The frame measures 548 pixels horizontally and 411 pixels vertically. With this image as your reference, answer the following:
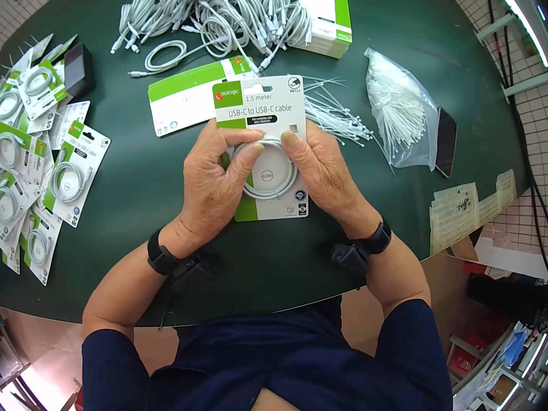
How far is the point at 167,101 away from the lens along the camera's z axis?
31.2 centimetres

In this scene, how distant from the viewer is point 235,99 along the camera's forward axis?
0.222 m

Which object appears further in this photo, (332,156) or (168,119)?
(168,119)

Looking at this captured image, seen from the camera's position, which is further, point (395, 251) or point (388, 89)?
point (388, 89)

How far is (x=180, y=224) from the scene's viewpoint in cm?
24.7

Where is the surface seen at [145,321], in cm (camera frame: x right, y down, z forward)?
(-21.5, 20.1, 29.4)

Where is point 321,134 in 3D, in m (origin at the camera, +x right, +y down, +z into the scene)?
(0.054, -0.079, 0.238)

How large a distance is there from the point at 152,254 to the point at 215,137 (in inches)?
6.31

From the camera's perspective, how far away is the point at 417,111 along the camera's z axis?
0.366 m

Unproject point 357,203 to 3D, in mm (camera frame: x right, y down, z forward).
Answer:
(102, -3, 258)

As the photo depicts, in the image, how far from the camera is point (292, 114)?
235 millimetres

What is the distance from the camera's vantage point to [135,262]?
0.797 ft

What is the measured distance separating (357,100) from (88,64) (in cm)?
57.2

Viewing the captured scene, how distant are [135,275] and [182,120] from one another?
241 mm

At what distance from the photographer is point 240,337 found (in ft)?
0.890

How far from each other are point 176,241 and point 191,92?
0.243 m

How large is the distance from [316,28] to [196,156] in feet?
1.063

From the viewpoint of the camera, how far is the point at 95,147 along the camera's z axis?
28.9 cm

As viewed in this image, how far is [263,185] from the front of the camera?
273 millimetres

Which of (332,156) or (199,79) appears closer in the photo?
(332,156)

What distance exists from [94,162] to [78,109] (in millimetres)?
126
